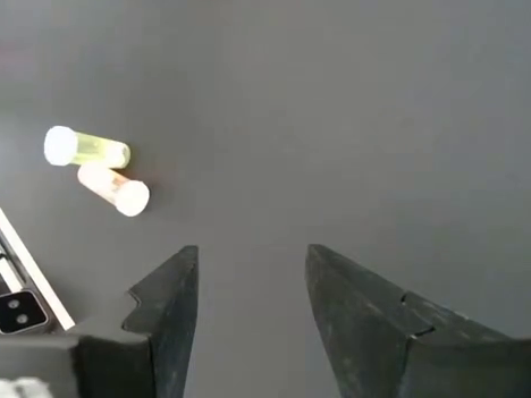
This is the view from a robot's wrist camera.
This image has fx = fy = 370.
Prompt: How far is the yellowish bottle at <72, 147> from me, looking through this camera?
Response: About 9.8 inches.

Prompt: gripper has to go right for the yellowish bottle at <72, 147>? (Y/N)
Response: N.

